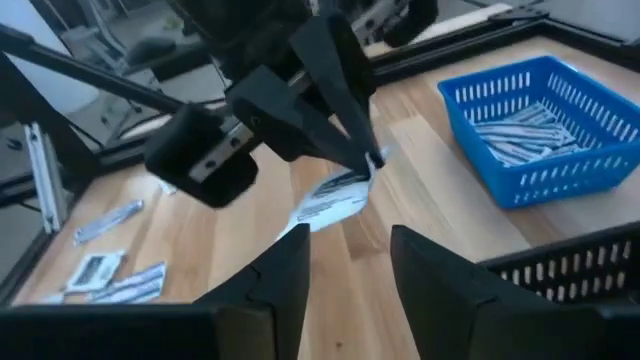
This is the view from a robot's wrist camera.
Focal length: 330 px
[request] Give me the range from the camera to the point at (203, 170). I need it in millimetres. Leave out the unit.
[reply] 193
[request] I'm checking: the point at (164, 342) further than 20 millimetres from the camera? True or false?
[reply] True
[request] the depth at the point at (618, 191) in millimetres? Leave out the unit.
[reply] 253
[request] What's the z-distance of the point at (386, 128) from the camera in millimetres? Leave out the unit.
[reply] 404
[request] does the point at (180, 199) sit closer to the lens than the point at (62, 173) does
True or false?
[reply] True
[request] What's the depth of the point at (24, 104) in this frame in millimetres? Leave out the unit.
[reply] 427
